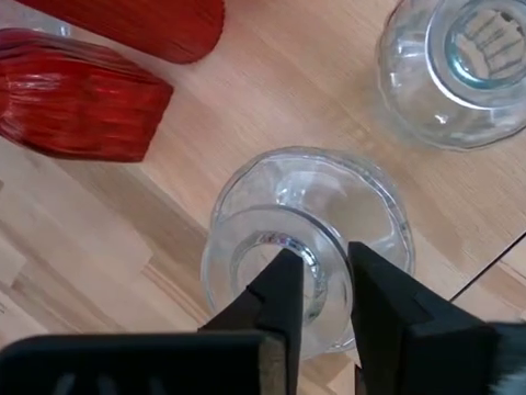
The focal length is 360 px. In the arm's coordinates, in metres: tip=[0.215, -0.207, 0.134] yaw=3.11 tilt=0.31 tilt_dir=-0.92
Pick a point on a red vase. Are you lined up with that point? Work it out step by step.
Red vase: at (59, 94)
Where the gripper would land: (325, 258)
Offset right in the picture ≈ -0.114 m
Offset up in the picture ≈ 0.055 m
Picture right, in the arm's axes = (cos(yaw), sin(yaw)) = (cos(3.11), sin(3.11)) = (-1.000, 0.032)
Picture up, in the arm's axes = (-sin(yaw), cos(yaw)) = (-0.032, -1.000)
Move = offset right × picture right + offset up × picture up = -0.114 × (-1.000, 0.032) + 0.055 × (-0.032, -1.000) = (0.112, -0.059) m
Target = tip + move = (0.215, -0.207) + (0.112, -0.059) = (0.327, -0.266) m
Length of the move = √(0.112² + (-0.059)²) = 0.127 m
Lined up (within 0.02 m)? 0.127 ≥ 0.02, so no
